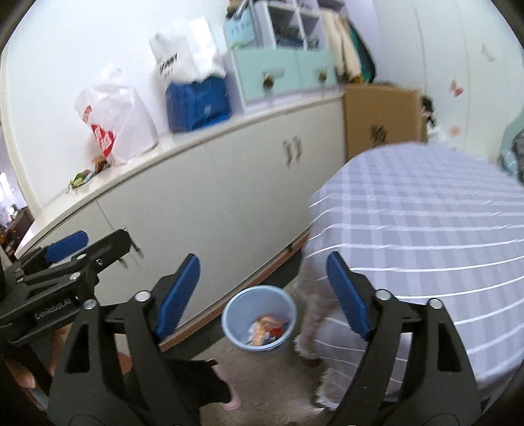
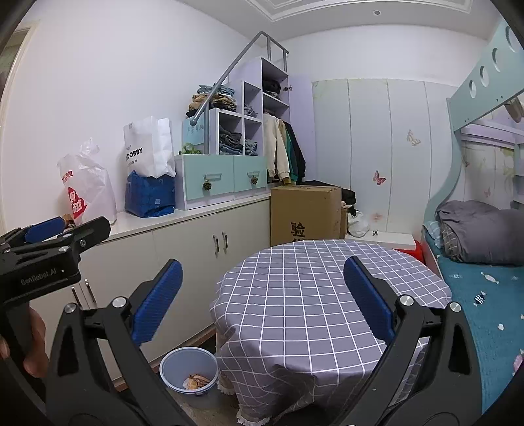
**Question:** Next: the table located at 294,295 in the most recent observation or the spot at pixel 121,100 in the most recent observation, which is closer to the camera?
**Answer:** table located at 294,295 in the most recent observation

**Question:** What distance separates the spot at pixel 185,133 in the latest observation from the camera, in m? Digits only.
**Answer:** 1.308

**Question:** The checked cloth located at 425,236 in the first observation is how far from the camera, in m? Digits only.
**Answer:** 0.188

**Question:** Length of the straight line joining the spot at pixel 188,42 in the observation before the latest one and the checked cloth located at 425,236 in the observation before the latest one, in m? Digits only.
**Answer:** 0.894

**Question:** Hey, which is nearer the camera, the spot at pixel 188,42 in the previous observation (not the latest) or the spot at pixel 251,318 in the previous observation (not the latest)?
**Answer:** spot at pixel 188,42 in the previous observation (not the latest)

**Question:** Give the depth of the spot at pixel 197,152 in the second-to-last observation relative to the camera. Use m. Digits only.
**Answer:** 0.599

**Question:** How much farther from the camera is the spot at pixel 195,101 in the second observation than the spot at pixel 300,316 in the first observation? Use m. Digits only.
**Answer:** 0.461

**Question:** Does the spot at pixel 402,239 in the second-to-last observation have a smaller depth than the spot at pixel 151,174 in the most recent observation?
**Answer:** Yes

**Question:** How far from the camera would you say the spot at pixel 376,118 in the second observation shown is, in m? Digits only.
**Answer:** 1.536

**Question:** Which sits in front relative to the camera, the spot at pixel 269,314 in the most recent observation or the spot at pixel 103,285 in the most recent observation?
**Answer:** spot at pixel 269,314 in the most recent observation

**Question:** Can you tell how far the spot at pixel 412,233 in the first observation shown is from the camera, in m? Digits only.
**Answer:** 0.198

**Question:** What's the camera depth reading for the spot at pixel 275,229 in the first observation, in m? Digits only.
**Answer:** 0.974

